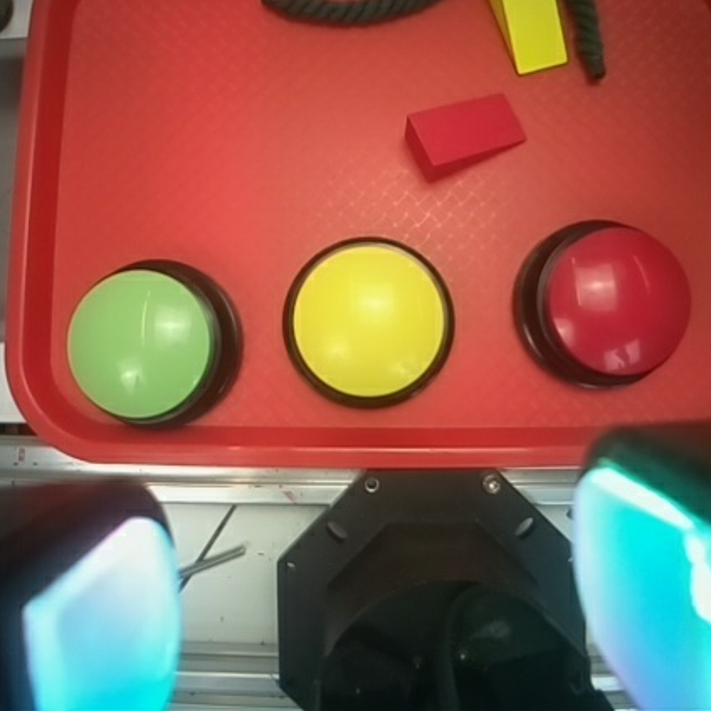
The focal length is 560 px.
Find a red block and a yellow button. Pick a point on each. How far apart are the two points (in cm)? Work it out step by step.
Red block: at (463, 131), depth ≈ 28.2 cm
Yellow button: at (368, 320), depth ≈ 25.6 cm
Offset across the image ≈ 10.7 cm
Depth offset = 28.2 − 25.6 = 2.6 cm
Total distance = √(offset across the image² + depth offset²) = √(10.7² + 2.6²) = 11.0 cm
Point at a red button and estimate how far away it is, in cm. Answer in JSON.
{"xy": [605, 305], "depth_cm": 25.6}
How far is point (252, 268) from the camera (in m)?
0.292
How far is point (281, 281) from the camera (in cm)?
29.2
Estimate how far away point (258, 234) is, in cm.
29.4
